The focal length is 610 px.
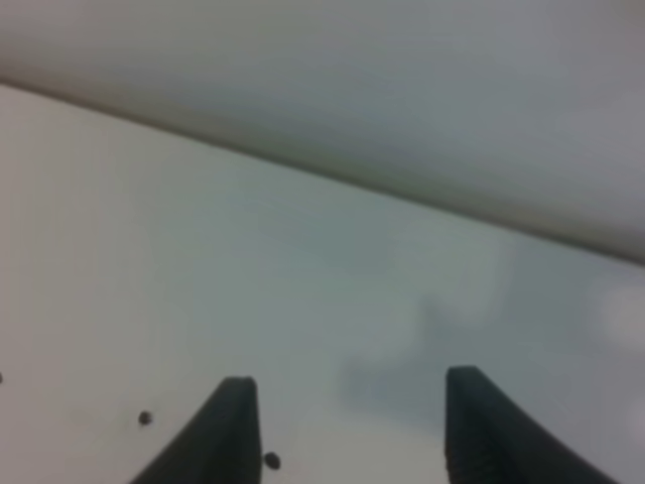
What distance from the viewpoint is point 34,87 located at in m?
0.583

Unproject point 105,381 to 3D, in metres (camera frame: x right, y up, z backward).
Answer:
(-0.125, -0.079, -0.354)

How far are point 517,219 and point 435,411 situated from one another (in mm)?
234

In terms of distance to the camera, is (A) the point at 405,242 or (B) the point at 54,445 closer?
(B) the point at 54,445

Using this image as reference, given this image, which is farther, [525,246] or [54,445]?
[525,246]

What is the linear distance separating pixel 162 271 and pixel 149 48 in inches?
7.92

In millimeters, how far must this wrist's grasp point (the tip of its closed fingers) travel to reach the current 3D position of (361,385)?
243

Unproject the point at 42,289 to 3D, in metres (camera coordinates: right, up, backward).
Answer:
(-0.173, -0.029, -0.381)

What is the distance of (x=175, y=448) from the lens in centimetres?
9.1

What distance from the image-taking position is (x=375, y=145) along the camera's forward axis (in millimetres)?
503

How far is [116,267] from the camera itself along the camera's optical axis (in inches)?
15.32

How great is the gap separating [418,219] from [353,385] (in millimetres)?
125

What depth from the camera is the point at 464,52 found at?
1.305ft

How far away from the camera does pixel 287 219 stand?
409mm

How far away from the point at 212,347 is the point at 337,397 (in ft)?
0.261

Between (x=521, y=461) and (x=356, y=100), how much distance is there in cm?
40.4

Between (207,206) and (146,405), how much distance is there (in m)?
0.134

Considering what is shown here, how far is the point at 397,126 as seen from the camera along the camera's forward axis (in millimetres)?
475

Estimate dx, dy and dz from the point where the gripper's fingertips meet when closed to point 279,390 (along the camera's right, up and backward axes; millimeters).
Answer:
(-28, -55, -233)

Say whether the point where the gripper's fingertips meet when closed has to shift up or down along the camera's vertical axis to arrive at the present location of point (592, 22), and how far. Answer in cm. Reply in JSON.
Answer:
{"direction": "up", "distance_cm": 15.5}

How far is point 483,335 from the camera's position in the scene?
0.377m

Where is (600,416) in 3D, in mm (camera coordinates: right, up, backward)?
(159, -101, -359)

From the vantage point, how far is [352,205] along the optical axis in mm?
419

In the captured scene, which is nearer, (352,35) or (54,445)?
(54,445)

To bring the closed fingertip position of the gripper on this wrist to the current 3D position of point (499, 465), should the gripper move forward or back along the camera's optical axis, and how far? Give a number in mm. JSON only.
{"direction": "back", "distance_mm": 34}
